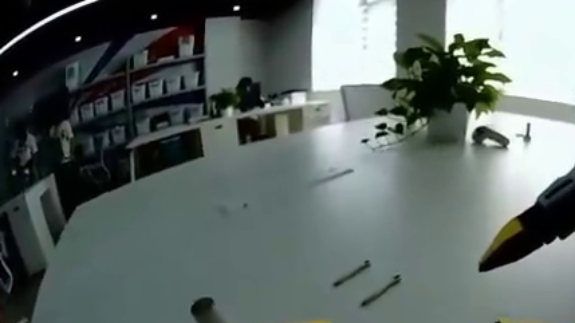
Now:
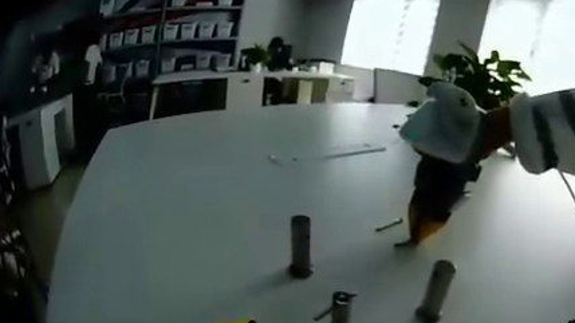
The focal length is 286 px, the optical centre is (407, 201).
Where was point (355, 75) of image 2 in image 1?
[329, 99]
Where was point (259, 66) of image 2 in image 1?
[230, 109]
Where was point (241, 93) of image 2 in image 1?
[217, 139]
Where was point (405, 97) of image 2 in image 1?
[376, 108]
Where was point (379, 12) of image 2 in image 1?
[339, 30]
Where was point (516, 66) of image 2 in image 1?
[485, 44]
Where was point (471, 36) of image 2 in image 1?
[432, 31]
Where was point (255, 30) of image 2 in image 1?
[221, 74]
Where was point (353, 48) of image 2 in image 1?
[321, 72]
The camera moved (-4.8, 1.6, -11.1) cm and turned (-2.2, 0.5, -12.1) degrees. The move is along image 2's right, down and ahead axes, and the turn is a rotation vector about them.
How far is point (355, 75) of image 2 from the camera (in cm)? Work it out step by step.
Match in image 1: (329, 99)
Lens distortion: too large to triangulate
Depth ≈ 391.2 cm
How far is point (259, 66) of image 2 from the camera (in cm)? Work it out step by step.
Match in image 1: (230, 109)
Lens distortion: too large to triangulate
Depth ≈ 272.4 cm
